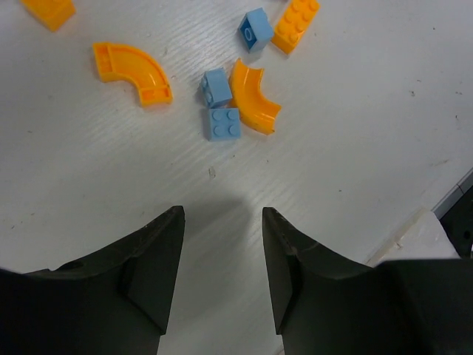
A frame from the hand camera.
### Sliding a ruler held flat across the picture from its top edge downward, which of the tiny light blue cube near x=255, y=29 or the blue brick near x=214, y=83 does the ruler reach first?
the tiny light blue cube

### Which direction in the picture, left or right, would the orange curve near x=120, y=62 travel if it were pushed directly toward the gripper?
right

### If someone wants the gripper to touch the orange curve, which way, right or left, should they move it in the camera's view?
left

